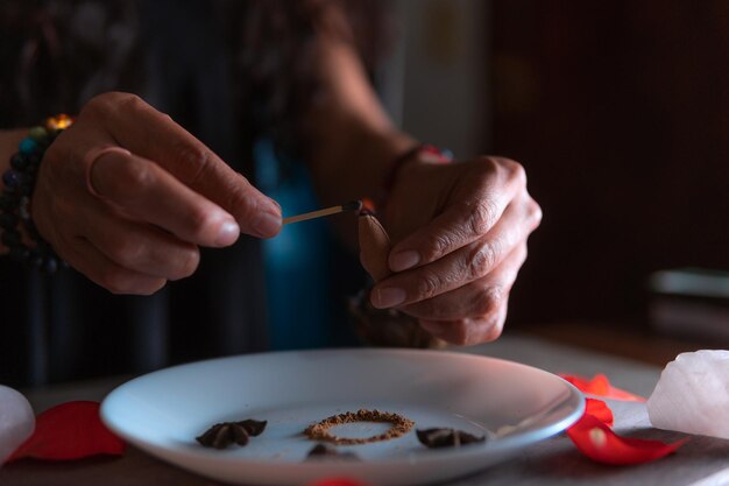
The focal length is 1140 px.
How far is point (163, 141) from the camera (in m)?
0.486
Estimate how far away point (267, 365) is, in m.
0.568
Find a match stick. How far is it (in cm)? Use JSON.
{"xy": [324, 212], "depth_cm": 51.5}
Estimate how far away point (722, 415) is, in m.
0.489
